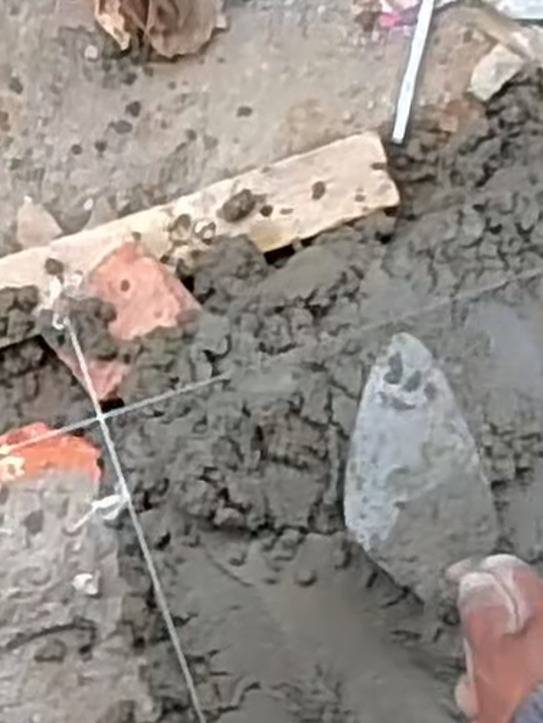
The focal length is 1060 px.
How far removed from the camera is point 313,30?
0.734 metres

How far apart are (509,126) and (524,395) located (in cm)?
23.7

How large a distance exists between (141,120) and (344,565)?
1.093 feet

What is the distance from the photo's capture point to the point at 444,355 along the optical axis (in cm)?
58.5

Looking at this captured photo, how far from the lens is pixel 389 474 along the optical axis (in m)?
0.539

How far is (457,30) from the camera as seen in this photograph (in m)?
0.750

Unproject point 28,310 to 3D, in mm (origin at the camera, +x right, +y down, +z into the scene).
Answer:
(-150, -31, 645)

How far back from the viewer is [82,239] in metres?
0.672

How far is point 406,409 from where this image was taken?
0.558 metres

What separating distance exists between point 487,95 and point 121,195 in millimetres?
258

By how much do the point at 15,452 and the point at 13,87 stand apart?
10.21 inches

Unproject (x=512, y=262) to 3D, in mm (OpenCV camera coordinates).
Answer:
(135, -55, 606)

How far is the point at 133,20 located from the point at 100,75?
0.046m

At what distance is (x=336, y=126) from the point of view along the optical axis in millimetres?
733

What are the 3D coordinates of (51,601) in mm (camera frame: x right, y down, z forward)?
(-123, 134, 580)

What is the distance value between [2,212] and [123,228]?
88 mm

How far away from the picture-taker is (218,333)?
0.584 meters

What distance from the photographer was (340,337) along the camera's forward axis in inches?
22.99
